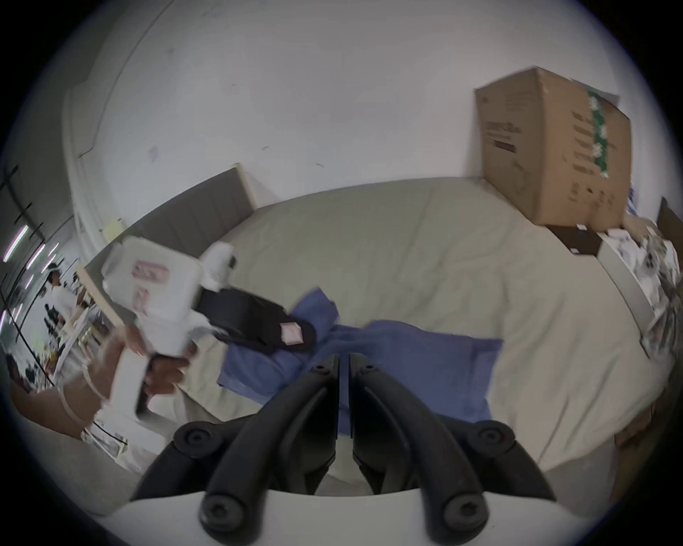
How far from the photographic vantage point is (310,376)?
0.268 feet

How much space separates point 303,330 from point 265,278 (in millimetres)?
389

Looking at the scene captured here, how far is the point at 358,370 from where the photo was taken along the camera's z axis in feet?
0.281

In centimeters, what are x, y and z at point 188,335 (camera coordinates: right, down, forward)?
(-12.7, 5.1, 13.2)

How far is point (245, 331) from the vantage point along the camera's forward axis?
137 mm

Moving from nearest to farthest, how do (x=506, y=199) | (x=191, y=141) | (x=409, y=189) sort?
(x=506, y=199), (x=409, y=189), (x=191, y=141)

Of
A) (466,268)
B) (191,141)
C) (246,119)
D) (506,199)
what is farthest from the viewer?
(191,141)

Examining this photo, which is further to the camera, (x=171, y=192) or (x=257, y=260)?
(x=171, y=192)

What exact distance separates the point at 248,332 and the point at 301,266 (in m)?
0.399

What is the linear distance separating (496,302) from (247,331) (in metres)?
0.374

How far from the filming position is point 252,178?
4.095 ft

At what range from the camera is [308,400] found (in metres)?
0.067

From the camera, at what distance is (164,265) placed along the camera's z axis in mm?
124

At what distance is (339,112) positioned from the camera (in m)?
0.866

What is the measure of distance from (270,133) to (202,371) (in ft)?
4.222

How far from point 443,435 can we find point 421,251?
45.4 cm

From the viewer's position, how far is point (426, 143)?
0.861 meters

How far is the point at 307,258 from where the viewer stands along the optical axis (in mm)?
559

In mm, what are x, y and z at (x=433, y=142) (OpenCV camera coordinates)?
(484, -689, 848)

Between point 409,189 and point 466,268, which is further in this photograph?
point 409,189

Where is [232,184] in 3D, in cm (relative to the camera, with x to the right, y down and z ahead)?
(-72.4, -59.3, 114.0)

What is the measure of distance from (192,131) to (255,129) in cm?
66.3

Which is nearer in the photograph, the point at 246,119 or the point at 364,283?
the point at 364,283
